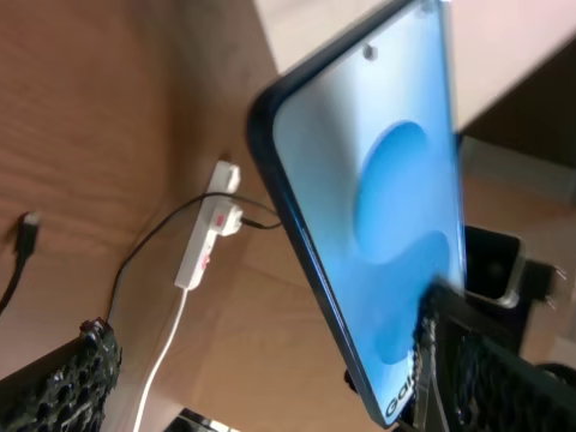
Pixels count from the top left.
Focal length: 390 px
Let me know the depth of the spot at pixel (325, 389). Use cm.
100.2 cm
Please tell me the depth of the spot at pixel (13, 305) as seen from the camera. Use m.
0.288 m
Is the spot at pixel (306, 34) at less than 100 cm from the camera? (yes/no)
Yes
